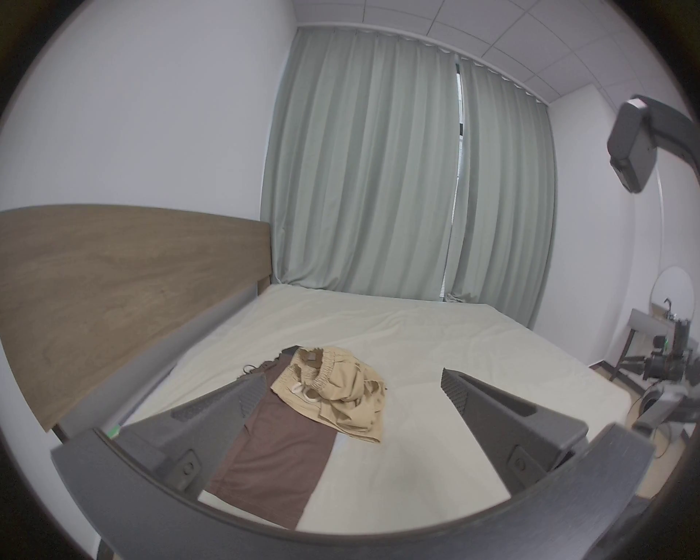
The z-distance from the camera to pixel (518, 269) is 58.2 in.
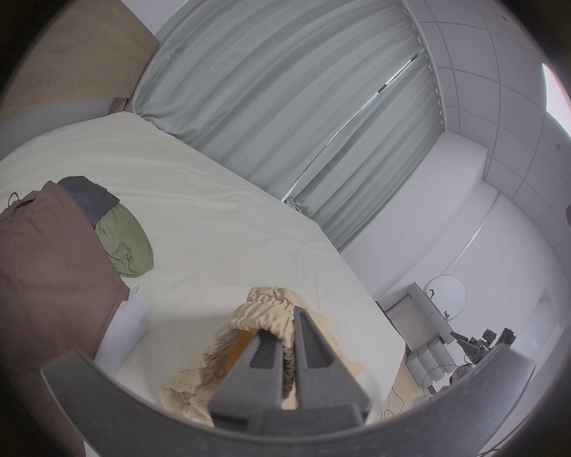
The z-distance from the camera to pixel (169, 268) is 10.1 in.
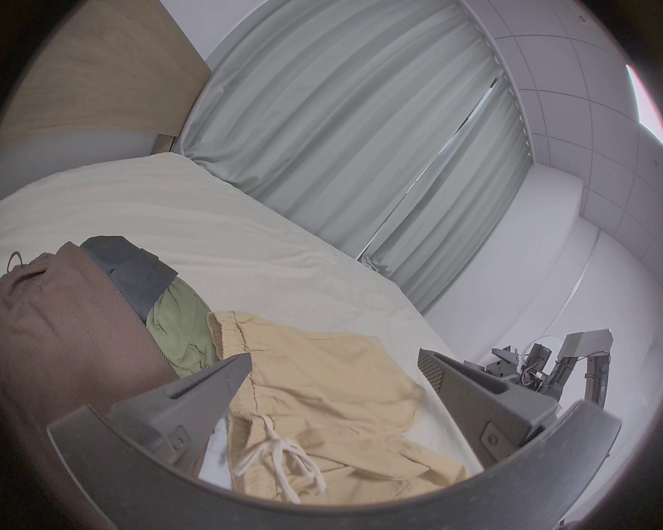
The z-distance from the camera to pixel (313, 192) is 41.6 in.
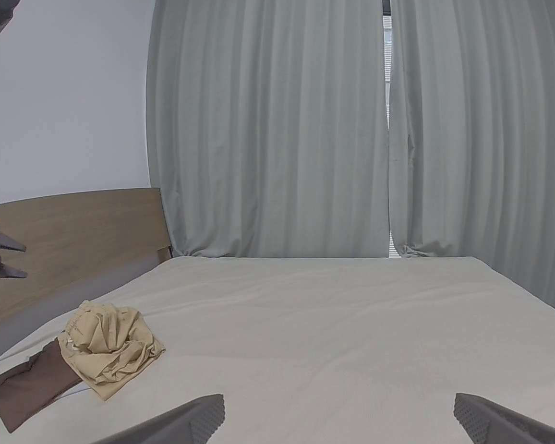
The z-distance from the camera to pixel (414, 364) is 16.7 in.
